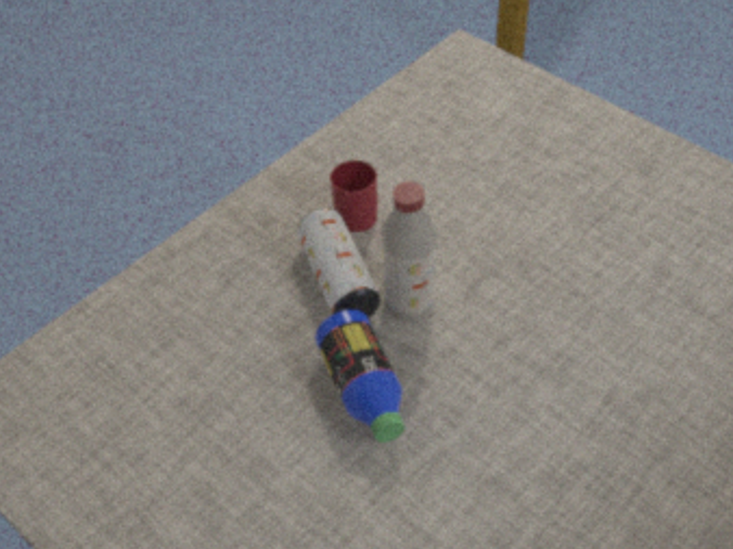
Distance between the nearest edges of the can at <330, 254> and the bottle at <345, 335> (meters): 0.02
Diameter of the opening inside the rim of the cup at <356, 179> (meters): 0.05
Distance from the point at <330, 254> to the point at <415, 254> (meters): 0.12
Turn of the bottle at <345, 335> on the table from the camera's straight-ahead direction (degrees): 18
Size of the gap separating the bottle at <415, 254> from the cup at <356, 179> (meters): 0.09
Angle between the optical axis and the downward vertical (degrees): 42
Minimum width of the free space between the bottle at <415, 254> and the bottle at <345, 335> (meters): 0.04
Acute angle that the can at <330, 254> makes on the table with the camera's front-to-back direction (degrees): 17
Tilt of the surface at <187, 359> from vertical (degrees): 90
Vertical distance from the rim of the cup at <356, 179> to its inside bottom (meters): 0.06
